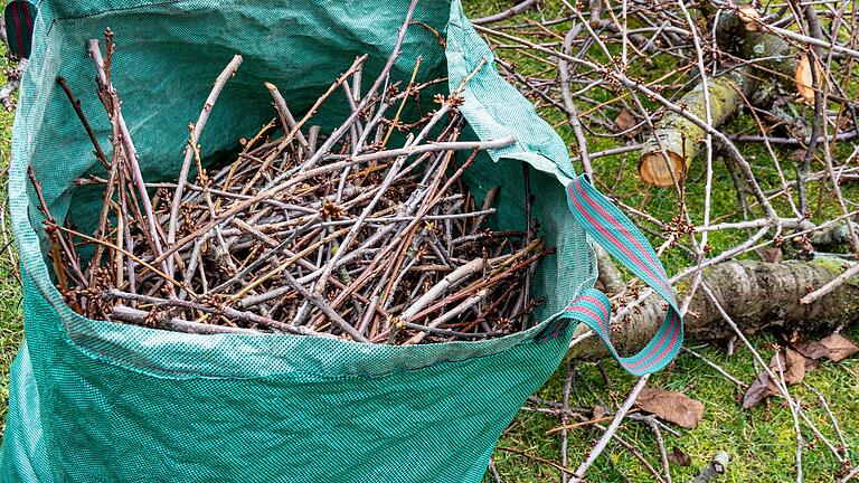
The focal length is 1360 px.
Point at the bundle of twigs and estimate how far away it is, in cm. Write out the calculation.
Position in the image: (303, 227)
Opposite edges: (44, 223), (549, 249)
Size in pixels = √((549 - 44)² + (249 - 223)²) = 506 px
Actual size ≈ 52.0 cm
Distance = focal length × actual size / size in pixels = 1360 × 52.0 / 506 = 139.8 cm
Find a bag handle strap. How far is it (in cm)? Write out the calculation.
Position in the image: (638, 264)
Opposite edges: (584, 174), (658, 369)
Size in pixels = √((658 - 584)² + (369 - 174)²) = 209 px
Actual size ≈ 18.8 cm
Distance = focal length × actual size / size in pixels = 1360 × 18.8 / 209 = 122.3 cm
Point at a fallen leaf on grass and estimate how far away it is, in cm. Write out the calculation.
Position in the image: (671, 407)
Opposite edges: (639, 395), (701, 416)
Size in pixels = √((701 - 639)² + (416 - 395)²) = 65 px
Actual size ≈ 8.2 cm
Distance = focal length × actual size / size in pixels = 1360 × 8.2 / 65 = 171.6 cm
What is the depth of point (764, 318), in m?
1.776
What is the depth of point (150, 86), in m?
1.464
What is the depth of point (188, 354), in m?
1.119
